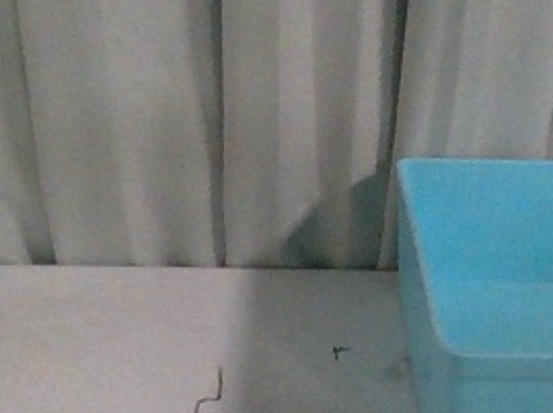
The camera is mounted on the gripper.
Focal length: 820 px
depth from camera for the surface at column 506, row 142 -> 57.9 cm, roughly.
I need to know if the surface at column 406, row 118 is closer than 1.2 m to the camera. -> Yep.
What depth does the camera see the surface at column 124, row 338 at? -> The camera is 56.6 cm from the surface at column 124, row 338.
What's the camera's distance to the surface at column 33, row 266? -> It's about 65.3 cm away.
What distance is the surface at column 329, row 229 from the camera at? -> Depth: 62.6 cm.
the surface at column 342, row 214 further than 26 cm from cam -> Yep.
